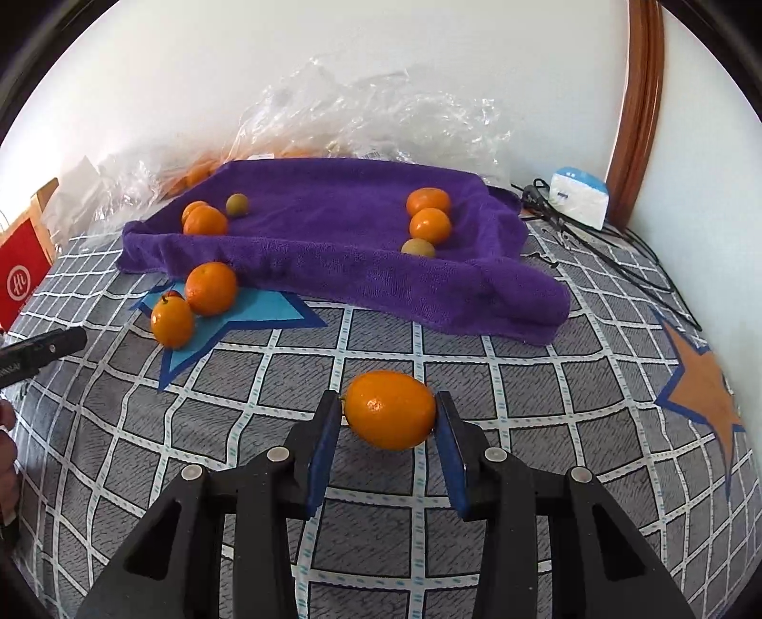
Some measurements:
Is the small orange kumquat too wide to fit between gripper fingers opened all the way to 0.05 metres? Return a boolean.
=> False
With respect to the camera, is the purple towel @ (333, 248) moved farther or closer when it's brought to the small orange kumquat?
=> Closer
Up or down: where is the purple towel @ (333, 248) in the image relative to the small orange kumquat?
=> Up
